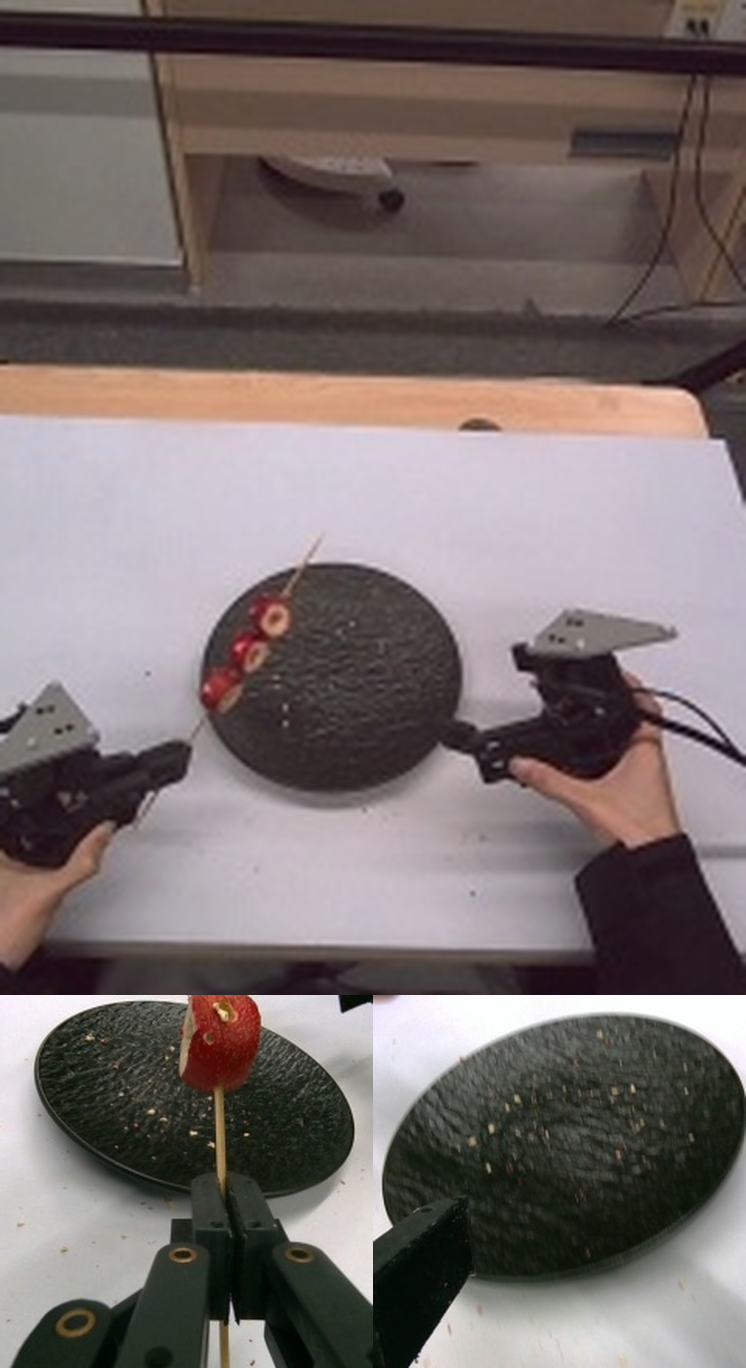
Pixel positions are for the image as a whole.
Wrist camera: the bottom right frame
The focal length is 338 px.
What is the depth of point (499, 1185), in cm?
18.5
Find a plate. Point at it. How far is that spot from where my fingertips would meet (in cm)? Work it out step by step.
Where the fingertips would meet: pixel (631, 1207), depth ≈ 11.2 cm
Plate: pixel (572, 1141), depth ≈ 19.7 cm
Ahead = object depth - fingertip depth = 19.7 - 11.2 = 8.5 cm
Right of the fingertips ≈ -2.8 cm
Down from the fingertips ≈ -3.2 cm
Straight-line distance = √(ahead² + right² + down²) = √(8.5² + (-2.8)² + (-3.2)²) = 9.5 cm
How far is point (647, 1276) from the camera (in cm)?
15.0
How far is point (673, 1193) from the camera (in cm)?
15.2
